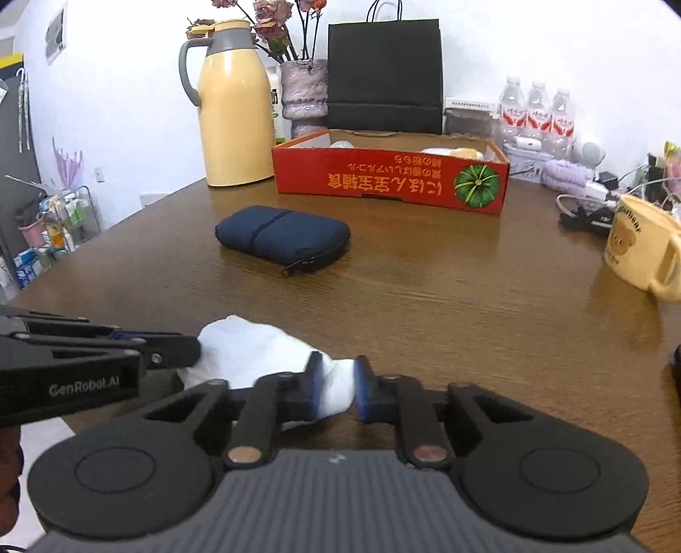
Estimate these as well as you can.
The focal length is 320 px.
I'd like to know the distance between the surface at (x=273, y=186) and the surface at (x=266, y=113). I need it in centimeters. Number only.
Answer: 14.0
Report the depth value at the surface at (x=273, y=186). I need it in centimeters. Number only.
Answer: 50.2
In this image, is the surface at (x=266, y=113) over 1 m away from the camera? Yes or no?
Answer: no
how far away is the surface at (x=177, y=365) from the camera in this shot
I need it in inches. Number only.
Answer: 6.1
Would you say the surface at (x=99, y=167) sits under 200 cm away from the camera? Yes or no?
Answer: yes
